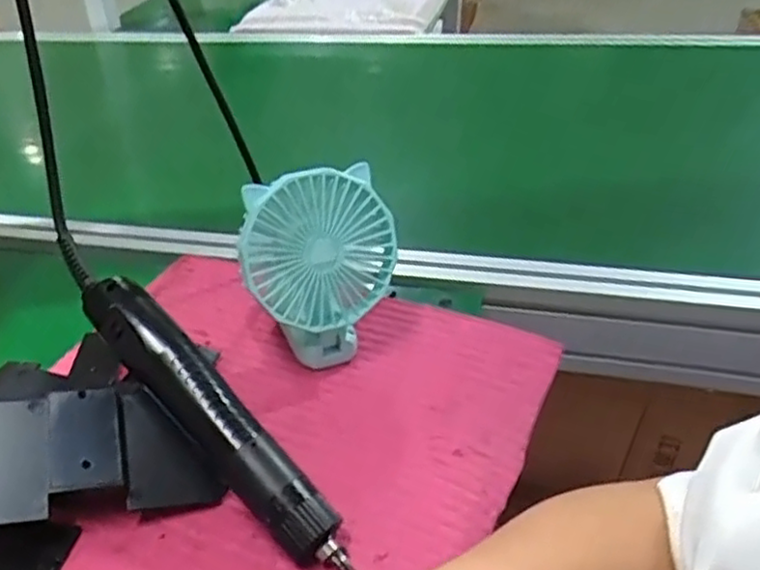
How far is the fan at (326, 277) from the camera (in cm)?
46.8
